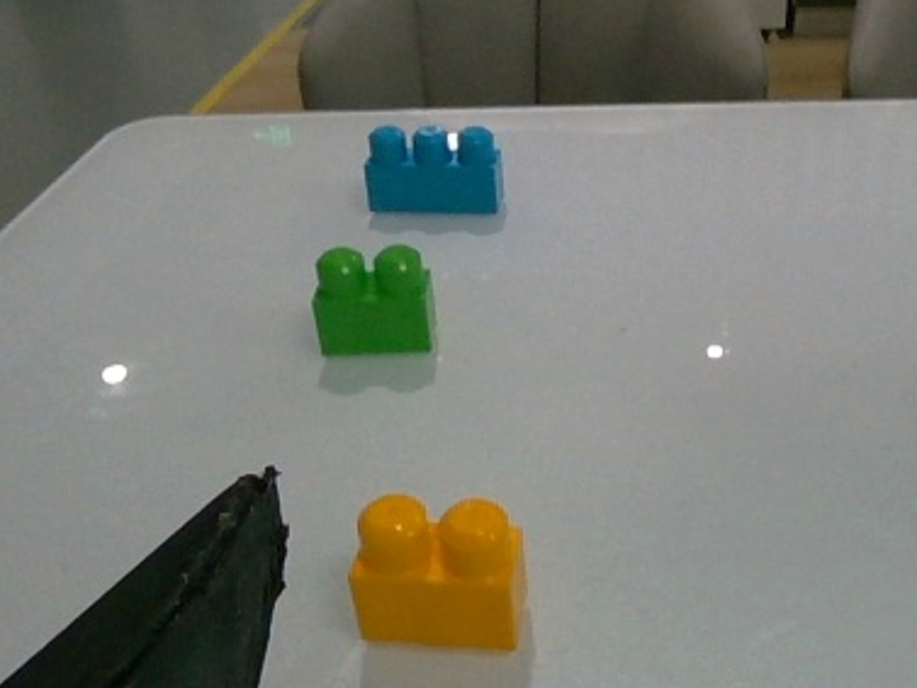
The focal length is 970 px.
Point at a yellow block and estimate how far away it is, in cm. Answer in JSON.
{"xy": [434, 572], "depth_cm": 36.8}
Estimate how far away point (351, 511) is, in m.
0.45
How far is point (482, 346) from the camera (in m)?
0.57
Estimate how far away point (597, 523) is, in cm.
44.2
